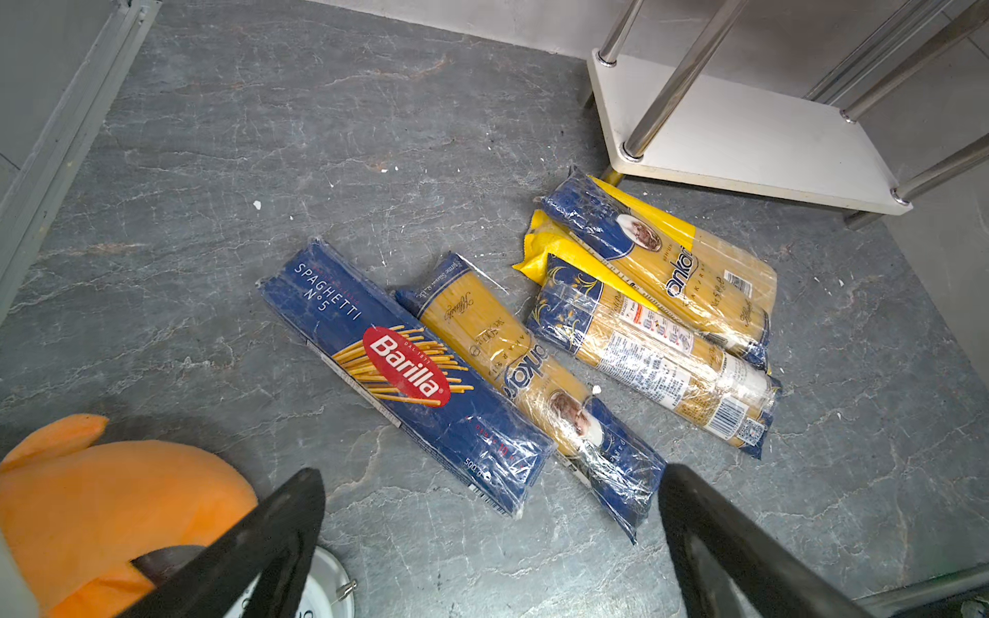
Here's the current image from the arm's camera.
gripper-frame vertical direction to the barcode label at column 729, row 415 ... down
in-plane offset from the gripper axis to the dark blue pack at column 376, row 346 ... left 0.090 m, then down 0.069 m
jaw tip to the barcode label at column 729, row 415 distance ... 0.347 m
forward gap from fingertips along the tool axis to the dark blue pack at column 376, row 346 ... 0.165 m
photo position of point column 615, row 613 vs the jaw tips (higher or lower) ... lower
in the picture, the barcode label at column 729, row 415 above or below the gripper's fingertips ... above
